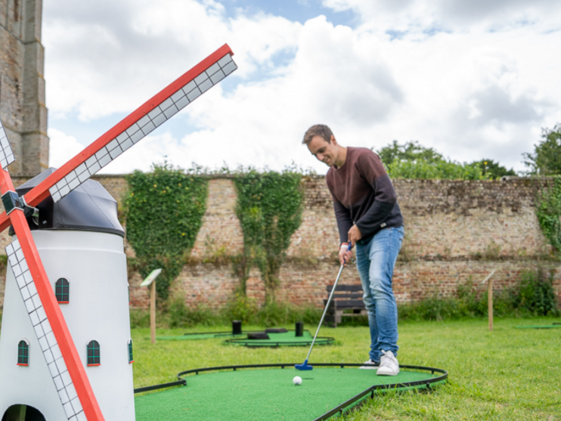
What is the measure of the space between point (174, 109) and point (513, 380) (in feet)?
11.0

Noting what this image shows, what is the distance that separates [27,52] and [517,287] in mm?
23592

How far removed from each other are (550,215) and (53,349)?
13.7 metres

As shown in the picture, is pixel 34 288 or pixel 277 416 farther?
pixel 277 416

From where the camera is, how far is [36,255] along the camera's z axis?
7.24ft

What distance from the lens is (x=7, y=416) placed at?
2.26 m

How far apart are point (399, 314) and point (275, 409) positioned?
9.96m

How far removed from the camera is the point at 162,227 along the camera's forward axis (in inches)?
491

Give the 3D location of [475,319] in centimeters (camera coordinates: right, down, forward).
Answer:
(464, 259, 1217)

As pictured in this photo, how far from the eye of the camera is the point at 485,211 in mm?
13102

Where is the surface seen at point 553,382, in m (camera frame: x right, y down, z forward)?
(2.07, 1.31, 3.87)

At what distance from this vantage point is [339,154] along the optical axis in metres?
4.77

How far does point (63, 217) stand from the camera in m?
2.33

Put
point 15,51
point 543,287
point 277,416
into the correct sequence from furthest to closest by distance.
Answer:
point 15,51, point 543,287, point 277,416

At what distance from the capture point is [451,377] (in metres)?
4.20

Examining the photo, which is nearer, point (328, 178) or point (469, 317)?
point (328, 178)

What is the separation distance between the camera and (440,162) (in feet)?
80.5

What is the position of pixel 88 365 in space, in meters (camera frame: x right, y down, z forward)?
(-0.84, 0.68, 2.24)

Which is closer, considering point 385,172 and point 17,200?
point 17,200

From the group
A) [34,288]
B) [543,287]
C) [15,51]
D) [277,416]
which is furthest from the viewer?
[15,51]

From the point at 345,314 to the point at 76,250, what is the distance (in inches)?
390

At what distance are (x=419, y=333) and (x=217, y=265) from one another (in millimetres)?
5341

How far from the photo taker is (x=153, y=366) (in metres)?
5.44
